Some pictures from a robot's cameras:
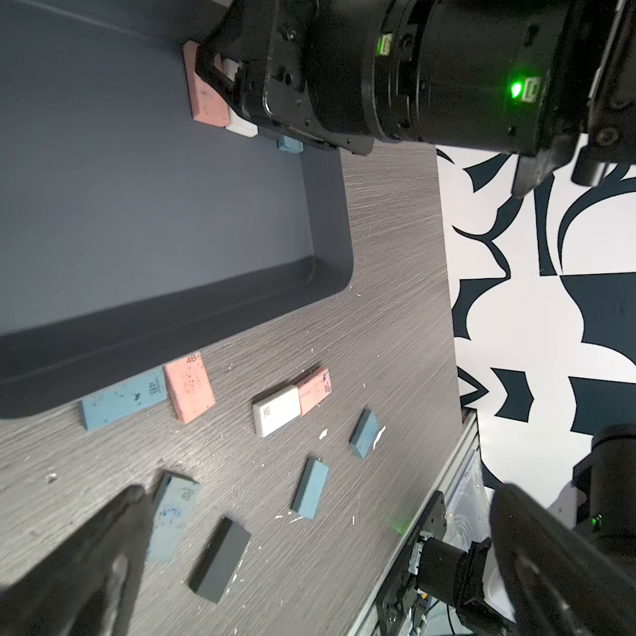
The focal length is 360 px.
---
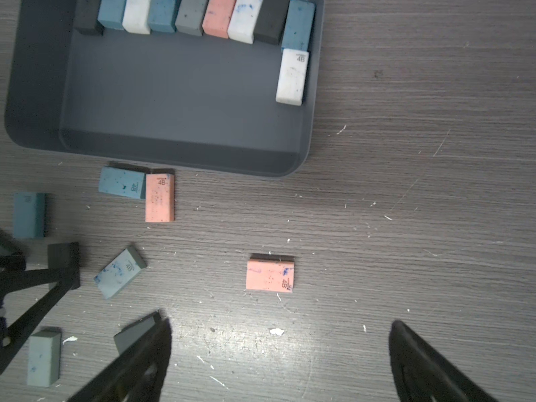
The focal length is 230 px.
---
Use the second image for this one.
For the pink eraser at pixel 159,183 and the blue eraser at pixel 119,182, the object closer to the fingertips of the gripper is the pink eraser.
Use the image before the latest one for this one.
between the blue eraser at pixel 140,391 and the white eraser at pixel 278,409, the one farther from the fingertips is the white eraser.
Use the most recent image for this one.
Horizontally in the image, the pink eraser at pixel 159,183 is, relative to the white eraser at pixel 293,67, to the left.
